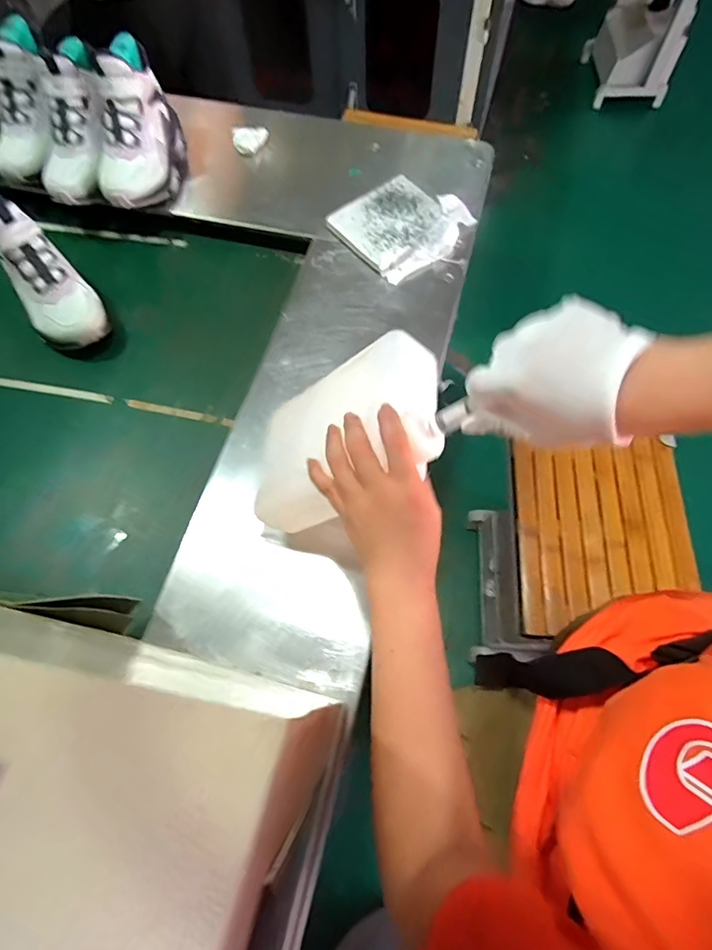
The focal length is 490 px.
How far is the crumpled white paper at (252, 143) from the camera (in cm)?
84.1
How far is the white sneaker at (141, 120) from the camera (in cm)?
74.8
